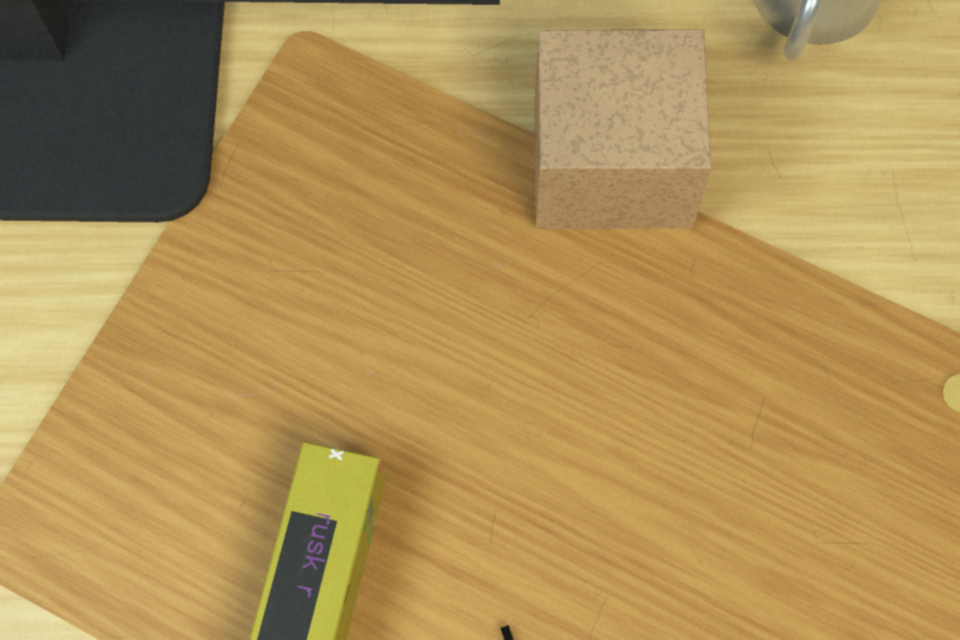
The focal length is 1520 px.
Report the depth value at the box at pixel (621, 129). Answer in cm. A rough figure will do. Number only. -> 73
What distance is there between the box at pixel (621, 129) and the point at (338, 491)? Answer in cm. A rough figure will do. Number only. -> 22
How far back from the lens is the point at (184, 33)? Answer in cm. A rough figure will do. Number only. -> 83
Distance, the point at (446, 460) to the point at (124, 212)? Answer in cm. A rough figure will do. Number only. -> 21
